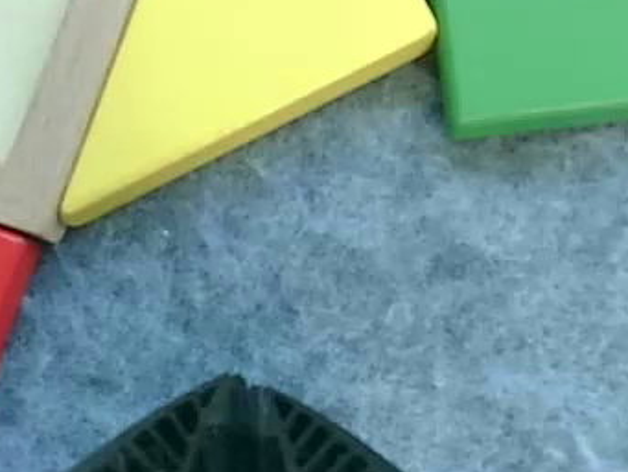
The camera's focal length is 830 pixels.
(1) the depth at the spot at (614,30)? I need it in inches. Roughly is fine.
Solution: It's roughly 5 inches from the lens.
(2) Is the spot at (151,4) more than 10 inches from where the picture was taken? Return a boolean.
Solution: False
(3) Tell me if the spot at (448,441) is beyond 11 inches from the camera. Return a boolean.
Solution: False
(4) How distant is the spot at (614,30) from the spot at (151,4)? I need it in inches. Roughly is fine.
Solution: ~3 inches
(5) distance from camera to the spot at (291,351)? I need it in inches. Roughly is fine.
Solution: I'd estimate 5 inches.
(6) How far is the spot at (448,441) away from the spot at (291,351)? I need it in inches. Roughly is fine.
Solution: Just about 1 inch.
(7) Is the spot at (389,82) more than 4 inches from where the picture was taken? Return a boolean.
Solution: True
